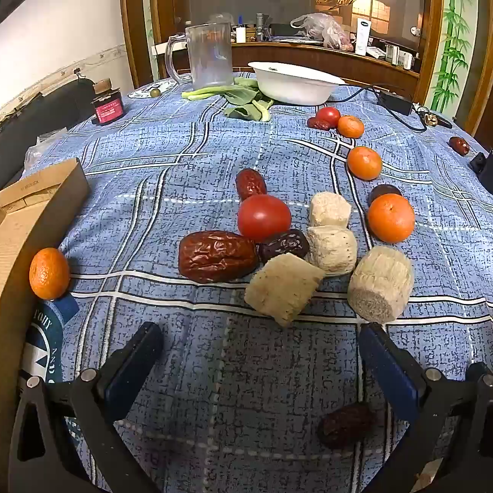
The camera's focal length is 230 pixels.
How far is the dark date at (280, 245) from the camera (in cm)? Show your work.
Real span ≈ 2.7 cm
Endpoints: (257, 248), (308, 242)
Span in the image = √((308 − 257)² + (248 − 242)²) = 51 px
Distance = focal length × real span ÷ span in the image = 230 × 2.7 ÷ 51 = 12.2 cm
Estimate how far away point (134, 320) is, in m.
0.112
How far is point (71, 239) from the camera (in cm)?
13.7
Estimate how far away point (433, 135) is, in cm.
29.2
